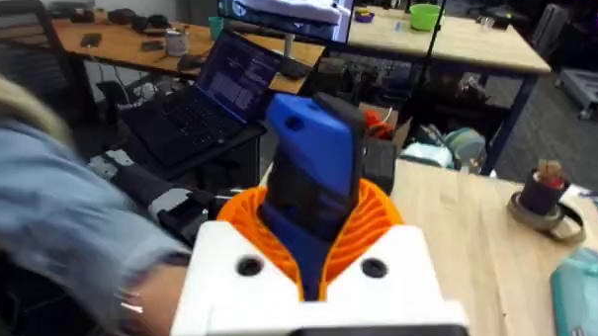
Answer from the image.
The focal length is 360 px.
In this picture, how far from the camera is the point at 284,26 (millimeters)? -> Its depth is about 1405 mm.
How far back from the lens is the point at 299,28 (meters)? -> About 1.386 m from the camera.
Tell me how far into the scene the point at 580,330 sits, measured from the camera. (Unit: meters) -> I'd estimate 0.528 m.
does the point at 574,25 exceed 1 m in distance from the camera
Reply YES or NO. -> YES
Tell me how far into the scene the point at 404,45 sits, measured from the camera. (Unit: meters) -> 1.819 m from the camera.
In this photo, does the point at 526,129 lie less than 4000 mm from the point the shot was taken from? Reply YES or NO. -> YES
